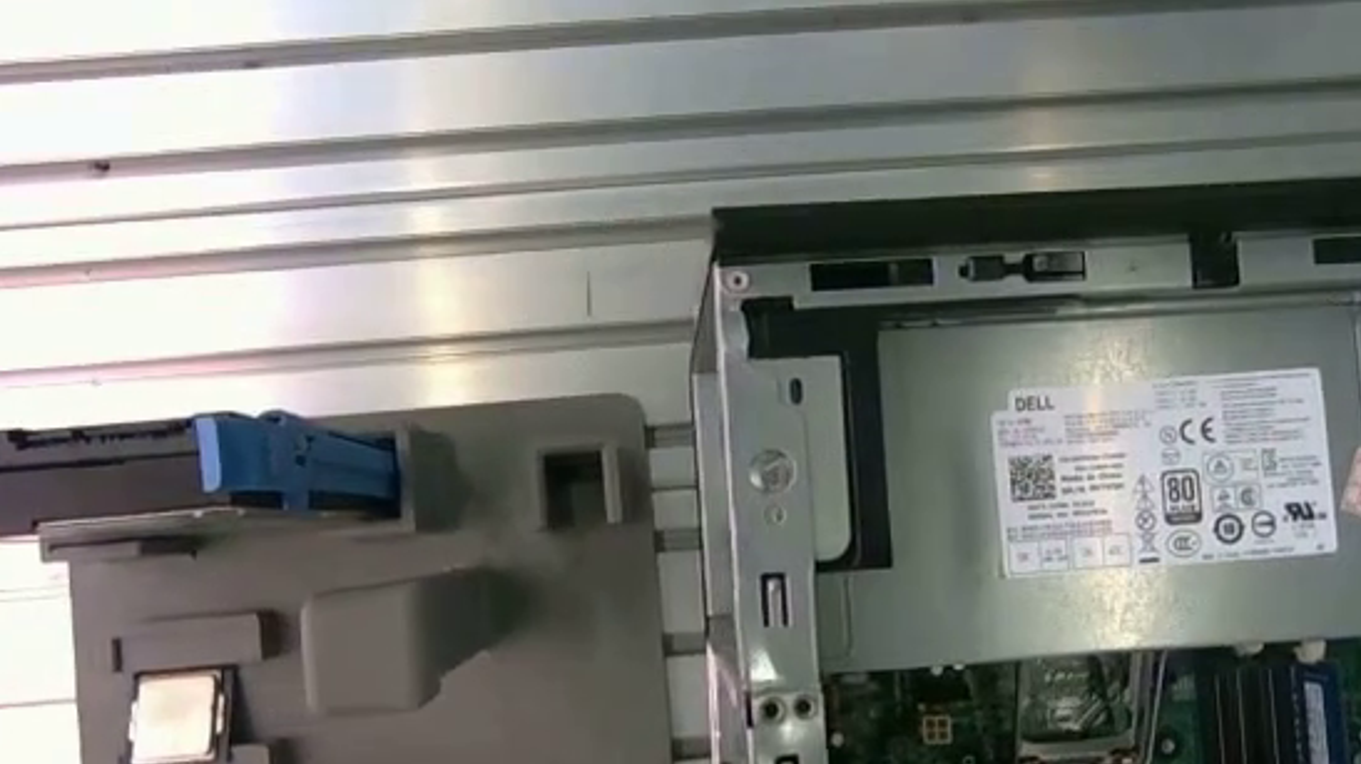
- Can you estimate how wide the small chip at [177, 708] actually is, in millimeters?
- 34 millimeters
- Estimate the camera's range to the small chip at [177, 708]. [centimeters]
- 35.5 centimeters
